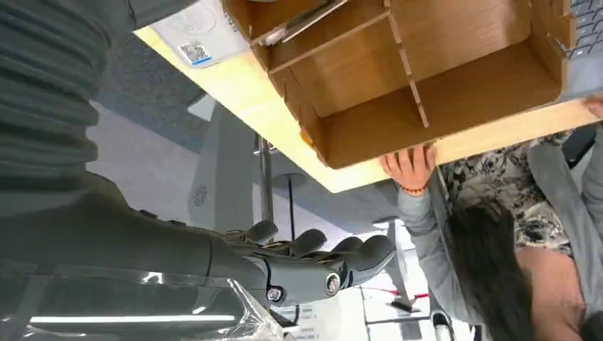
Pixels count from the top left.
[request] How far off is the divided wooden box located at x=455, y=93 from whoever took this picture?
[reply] 25.5 cm.
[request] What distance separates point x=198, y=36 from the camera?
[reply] 26.3 cm.
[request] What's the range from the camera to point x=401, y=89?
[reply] 28.0 cm.
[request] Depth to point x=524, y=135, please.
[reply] 56.4 cm.
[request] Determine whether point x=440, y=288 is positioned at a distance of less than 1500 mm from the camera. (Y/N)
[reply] Y.
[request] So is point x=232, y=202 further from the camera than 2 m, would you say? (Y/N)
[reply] N.
